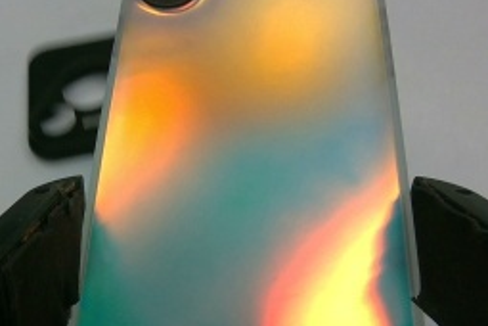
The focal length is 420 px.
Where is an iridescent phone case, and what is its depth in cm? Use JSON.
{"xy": [247, 317], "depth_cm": 8.5}
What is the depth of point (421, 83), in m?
0.221
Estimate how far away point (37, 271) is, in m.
0.074
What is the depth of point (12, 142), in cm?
21.1
